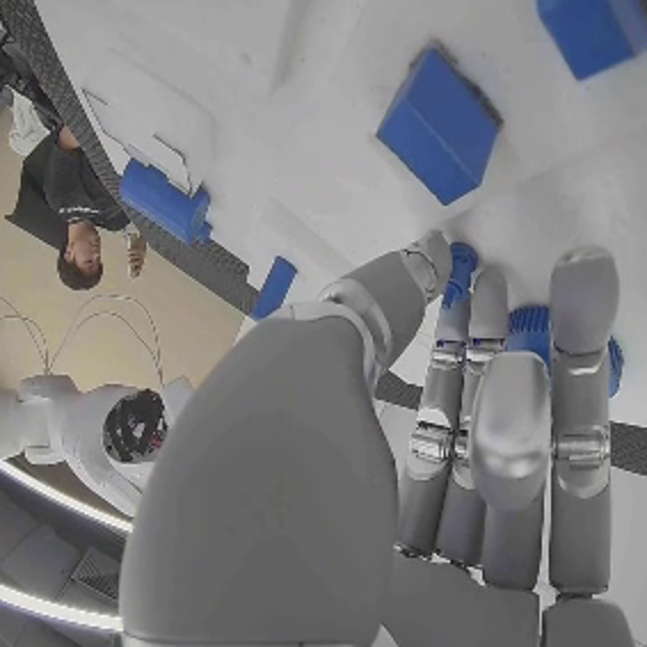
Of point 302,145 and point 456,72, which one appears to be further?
point 302,145

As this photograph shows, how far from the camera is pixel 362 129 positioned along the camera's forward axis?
8.6 centimetres

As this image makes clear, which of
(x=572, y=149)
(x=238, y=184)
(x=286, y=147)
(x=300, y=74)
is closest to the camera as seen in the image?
(x=572, y=149)

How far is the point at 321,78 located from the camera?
8.5cm

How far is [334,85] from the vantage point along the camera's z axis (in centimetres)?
7.8

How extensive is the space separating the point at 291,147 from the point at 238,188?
0.224 feet

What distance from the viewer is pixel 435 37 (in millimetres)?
51

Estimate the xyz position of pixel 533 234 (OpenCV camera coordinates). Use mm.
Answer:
(64, -25, 81)

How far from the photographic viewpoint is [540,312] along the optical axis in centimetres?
10.4

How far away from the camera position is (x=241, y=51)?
0.266 ft

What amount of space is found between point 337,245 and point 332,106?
82 mm

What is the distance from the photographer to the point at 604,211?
0.189 ft

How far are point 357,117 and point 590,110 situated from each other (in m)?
0.060

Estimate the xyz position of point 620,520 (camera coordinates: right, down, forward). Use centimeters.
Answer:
(79.8, 40.8, 50.9)

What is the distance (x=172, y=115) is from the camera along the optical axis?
0.408 feet

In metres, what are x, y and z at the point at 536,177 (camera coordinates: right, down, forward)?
(0.053, -0.033, 0.066)

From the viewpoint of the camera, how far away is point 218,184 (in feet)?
0.620

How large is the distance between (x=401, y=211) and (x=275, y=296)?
0.099 metres

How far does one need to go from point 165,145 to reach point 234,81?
0.054m

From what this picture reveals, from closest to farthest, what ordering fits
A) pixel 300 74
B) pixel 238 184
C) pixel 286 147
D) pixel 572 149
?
pixel 572 149, pixel 300 74, pixel 286 147, pixel 238 184

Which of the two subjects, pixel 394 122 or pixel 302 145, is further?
pixel 302 145

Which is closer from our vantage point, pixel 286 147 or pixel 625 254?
pixel 625 254

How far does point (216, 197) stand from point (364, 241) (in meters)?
0.121
